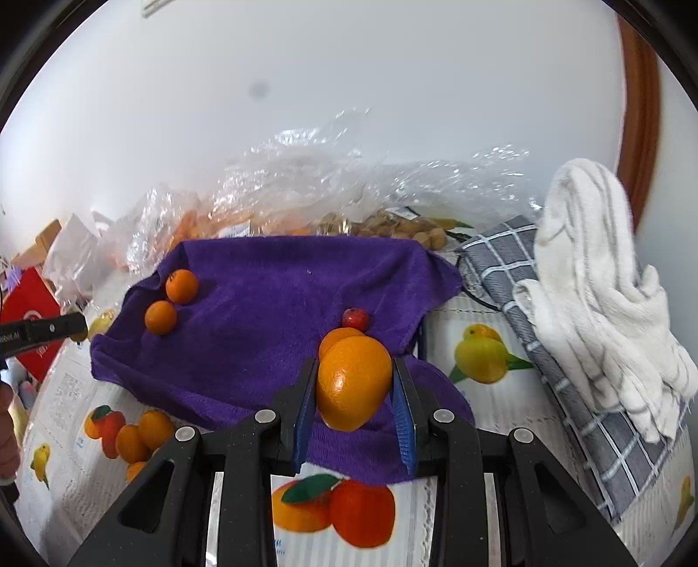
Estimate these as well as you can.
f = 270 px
Of the two, point (x=523, y=442) and the orange @ (x=354, y=388), which is closest to the camera? -> point (x=523, y=442)
Could you estimate how far point (x=516, y=304) is from the camera? Use centimeters. Digits only. -> 20.5
What's the camera's distance to point (x=297, y=395)? Use centimeters. Digits only. -> 8.8
How far does the camera sit from point (x=375, y=254)? Use centimeters. Digits only. -> 27.3
Between point (x=281, y=164) and point (x=501, y=209), which is nearer the lens? -> point (x=501, y=209)
does point (x=331, y=217) sit further than 66 cm away from the lens -> Nope.
need distance point (x=523, y=442) to the orange @ (x=354, y=388)
Use centimeters. Digits only. -> 6.5
